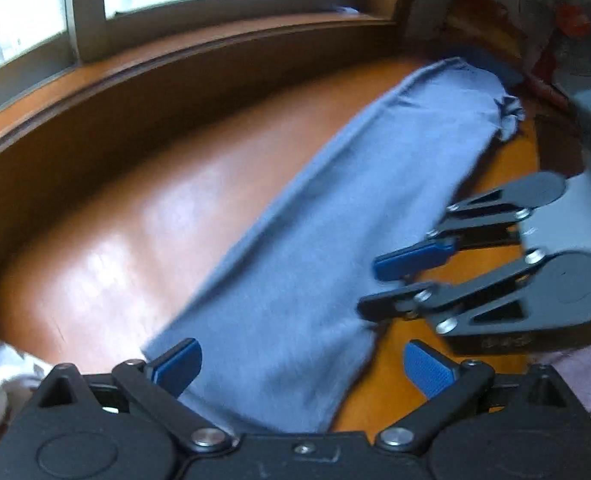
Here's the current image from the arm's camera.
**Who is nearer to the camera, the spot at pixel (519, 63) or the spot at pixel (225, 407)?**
the spot at pixel (225, 407)

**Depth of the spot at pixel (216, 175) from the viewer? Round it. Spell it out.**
twenty-nine centimetres

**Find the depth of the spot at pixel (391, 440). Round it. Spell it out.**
five centimetres

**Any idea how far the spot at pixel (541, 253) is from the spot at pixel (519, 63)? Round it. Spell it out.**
one hundred thirty-nine centimetres

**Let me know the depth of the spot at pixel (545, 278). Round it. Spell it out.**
eleven centimetres

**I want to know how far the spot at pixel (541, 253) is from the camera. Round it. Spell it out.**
twelve centimetres

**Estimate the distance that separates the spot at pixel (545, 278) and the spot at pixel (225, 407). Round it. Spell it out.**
seventeen centimetres

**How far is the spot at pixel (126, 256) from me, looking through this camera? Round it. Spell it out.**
twenty-two centimetres

